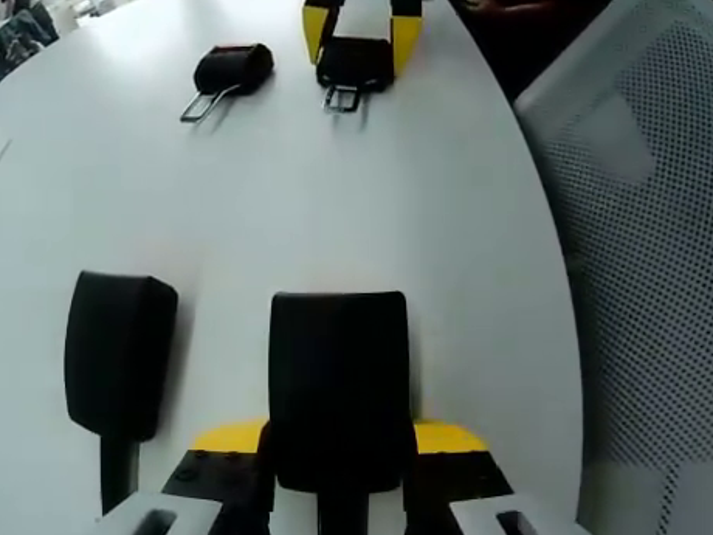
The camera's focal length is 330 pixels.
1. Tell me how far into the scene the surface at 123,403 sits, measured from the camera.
The range from the camera to the surface at 123,403 is 3.9 in.
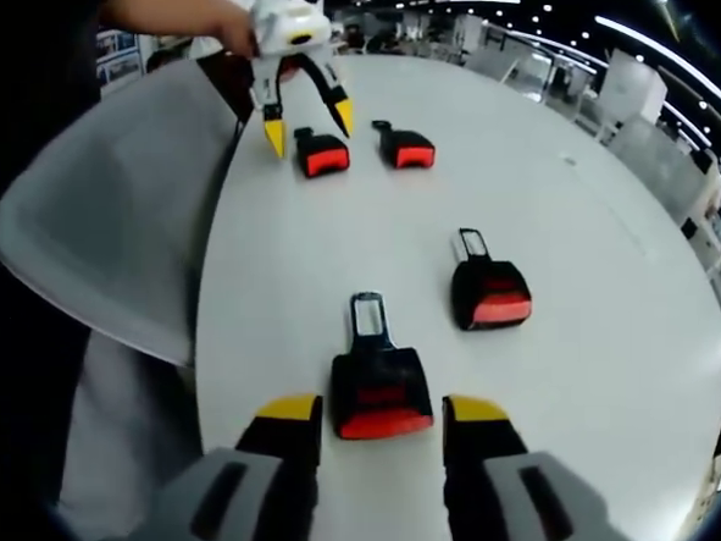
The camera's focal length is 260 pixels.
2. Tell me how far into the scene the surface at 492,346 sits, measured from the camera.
The range from the camera to the surface at 492,346 is 6.0 in.
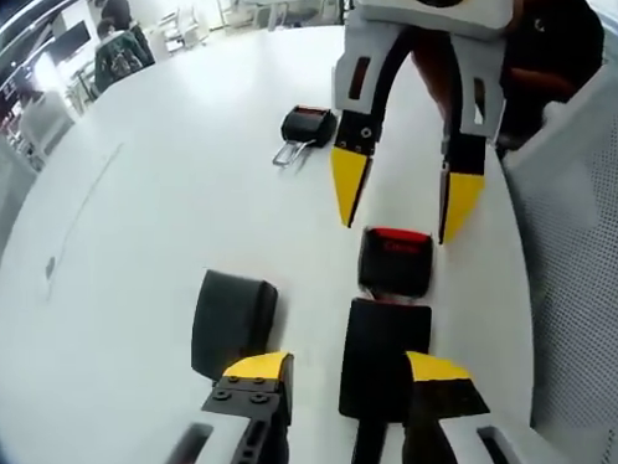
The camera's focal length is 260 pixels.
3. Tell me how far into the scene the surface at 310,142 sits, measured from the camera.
The range from the camera to the surface at 310,142 is 10.0 in.
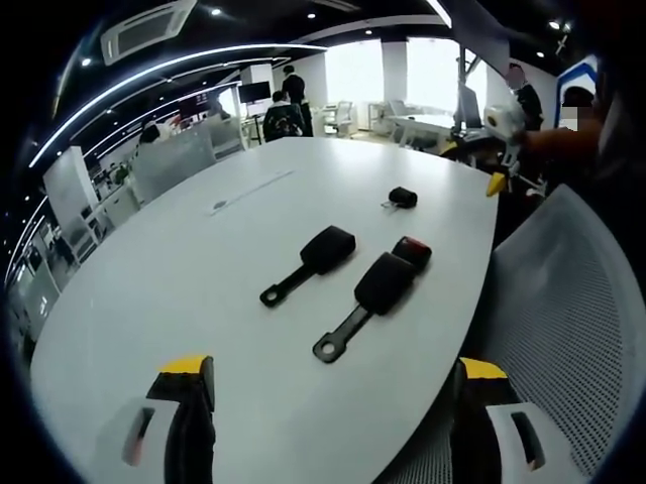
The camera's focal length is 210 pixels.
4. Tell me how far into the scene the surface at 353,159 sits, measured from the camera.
The range from the camera to the surface at 353,159 is 26.1 in.
